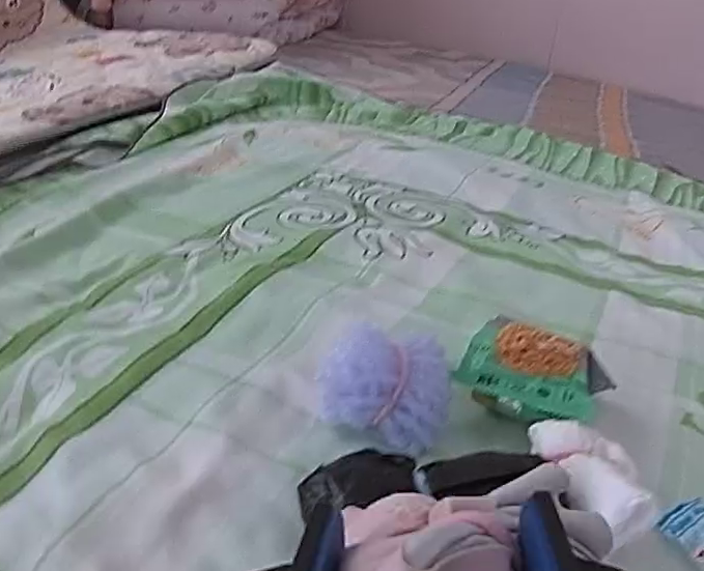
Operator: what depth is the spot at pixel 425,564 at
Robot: ~0.093 m.
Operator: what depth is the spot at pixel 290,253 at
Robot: ~0.494 m.
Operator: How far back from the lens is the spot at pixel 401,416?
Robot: ~0.298 m.
